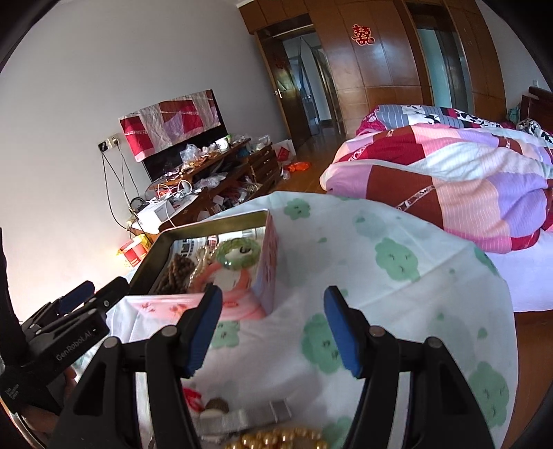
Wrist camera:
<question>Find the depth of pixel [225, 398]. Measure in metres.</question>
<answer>Its depth is about 0.145 m.</answer>
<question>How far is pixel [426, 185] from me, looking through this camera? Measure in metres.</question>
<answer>It's 0.369 m away.</answer>
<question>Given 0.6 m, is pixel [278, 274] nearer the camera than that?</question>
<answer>Yes.</answer>
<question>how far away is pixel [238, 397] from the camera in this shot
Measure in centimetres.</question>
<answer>Around 14.4 cm.</answer>
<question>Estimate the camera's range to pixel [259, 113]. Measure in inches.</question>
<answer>Estimated at 94.2 in.</answer>
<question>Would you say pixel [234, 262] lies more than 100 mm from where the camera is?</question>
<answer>Yes.</answer>
